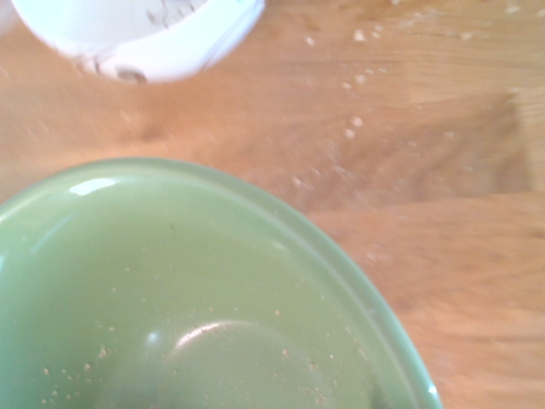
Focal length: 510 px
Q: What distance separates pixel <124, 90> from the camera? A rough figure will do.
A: roughly 0.31 meters
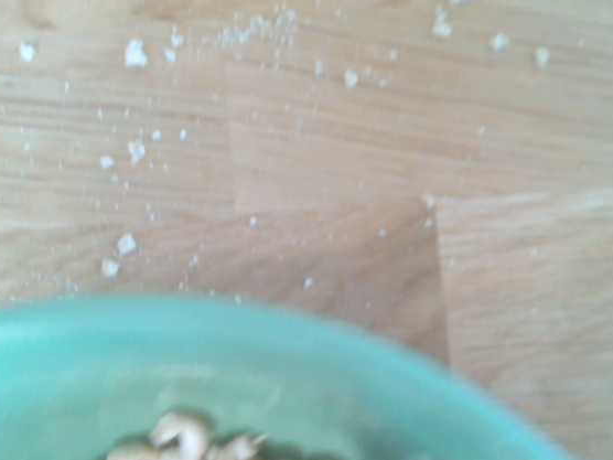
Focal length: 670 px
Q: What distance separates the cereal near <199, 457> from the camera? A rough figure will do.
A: roughly 0.16 meters
